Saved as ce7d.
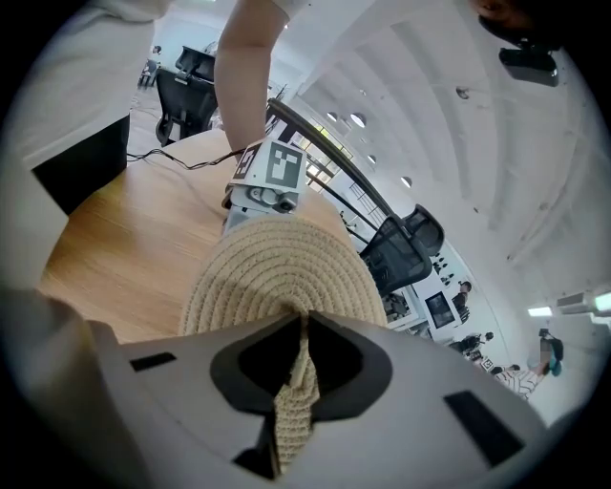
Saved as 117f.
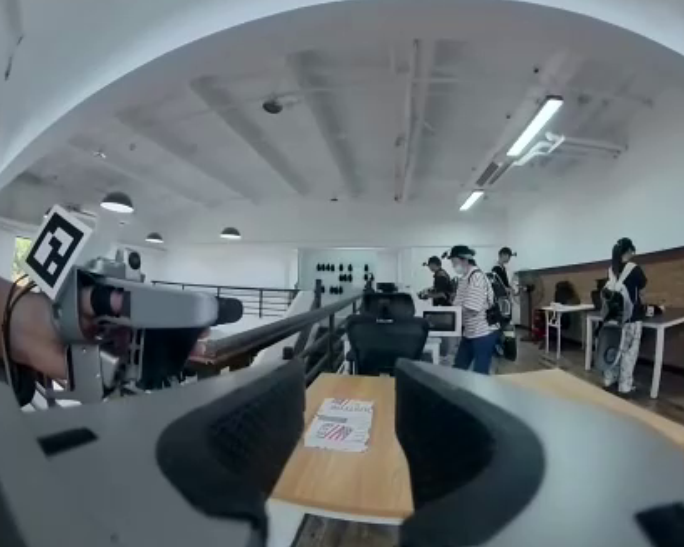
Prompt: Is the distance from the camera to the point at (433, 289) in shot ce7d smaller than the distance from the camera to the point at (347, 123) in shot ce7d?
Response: Yes.

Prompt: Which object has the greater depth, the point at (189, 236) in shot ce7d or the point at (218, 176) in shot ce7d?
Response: point at (218, 176) in shot ce7d

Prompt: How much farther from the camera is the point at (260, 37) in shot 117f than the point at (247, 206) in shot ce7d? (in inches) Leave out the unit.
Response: 21.3

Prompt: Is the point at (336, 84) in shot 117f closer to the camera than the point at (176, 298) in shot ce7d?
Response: No.

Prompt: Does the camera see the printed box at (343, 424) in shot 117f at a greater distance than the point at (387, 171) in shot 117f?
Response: No.

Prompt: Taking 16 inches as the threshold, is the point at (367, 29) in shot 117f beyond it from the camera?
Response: Yes.

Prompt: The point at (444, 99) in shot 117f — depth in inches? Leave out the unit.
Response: 102.3

